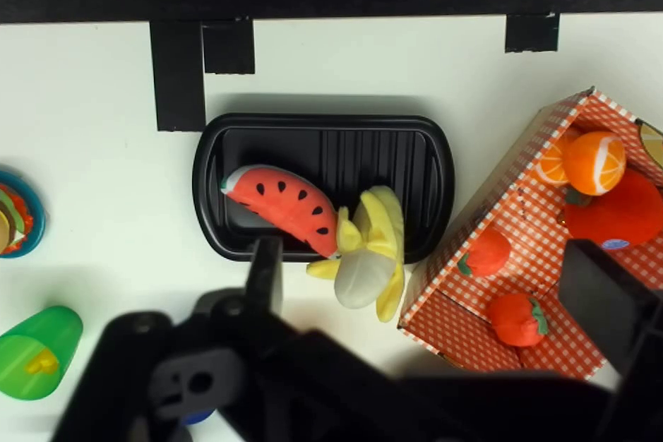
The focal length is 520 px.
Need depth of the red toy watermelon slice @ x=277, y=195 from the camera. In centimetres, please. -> 49.3 centimetres
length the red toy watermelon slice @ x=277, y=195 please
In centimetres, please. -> 11.2 centimetres
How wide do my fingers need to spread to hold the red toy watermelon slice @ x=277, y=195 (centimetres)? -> 5.3 centimetres
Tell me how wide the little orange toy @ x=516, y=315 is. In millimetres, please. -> 50 millimetres
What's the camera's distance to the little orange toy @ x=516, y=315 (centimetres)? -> 51.7 centimetres
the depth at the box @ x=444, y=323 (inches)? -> 20.5 inches
